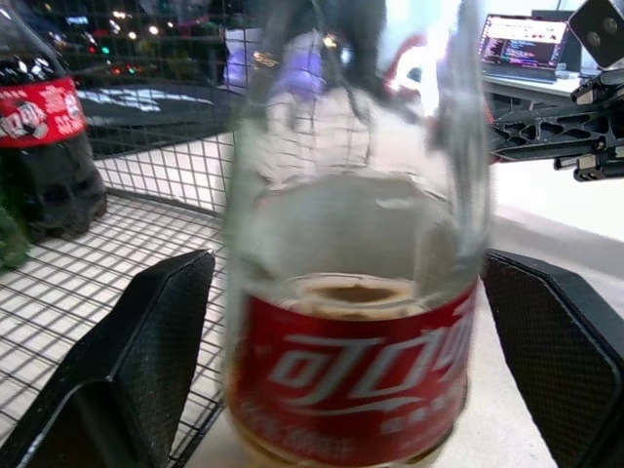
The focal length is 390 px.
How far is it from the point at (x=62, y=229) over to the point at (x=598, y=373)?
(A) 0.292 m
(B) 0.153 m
(A)
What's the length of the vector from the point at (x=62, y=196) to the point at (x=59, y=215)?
0.014 m.
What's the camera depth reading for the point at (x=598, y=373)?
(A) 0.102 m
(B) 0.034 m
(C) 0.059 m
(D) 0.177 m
(C)
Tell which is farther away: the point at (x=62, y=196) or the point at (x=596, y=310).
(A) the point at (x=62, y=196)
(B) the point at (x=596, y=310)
(A)
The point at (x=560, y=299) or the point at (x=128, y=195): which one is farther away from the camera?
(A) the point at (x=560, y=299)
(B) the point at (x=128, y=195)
(B)
